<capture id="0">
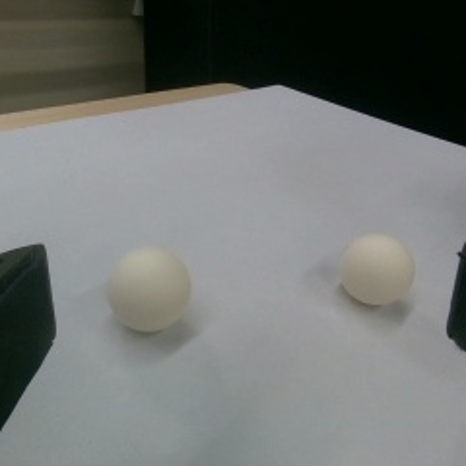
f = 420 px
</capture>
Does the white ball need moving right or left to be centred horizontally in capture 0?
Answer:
Right
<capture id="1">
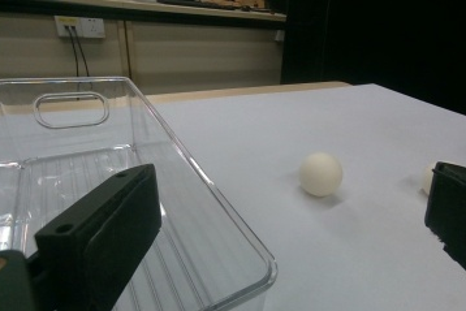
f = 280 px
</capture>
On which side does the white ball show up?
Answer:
Right
